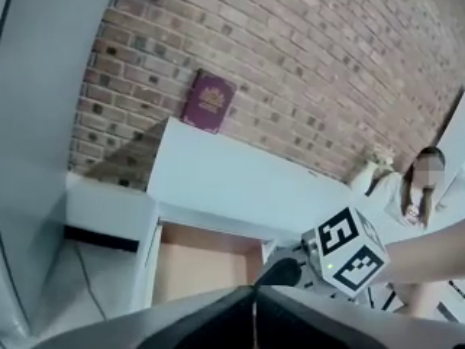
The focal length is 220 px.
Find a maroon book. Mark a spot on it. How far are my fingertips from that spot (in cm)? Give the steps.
Where the fingertips would meet: at (264, 281), depth ≈ 11.0 cm
Maroon book: at (210, 100), depth ≈ 76.7 cm
Ahead = object depth - fingertip depth = 76.7 - 11.0 = 65.7 cm
Right of the fingertips ≈ -14.9 cm
Down from the fingertips ≈ -35.0 cm
Distance = √(ahead² + right² + down²) = √(65.7² + (-14.9)² + (-35.0)²) = 75.9 cm
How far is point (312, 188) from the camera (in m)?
0.813
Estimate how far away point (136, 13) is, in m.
0.576
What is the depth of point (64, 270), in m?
0.714
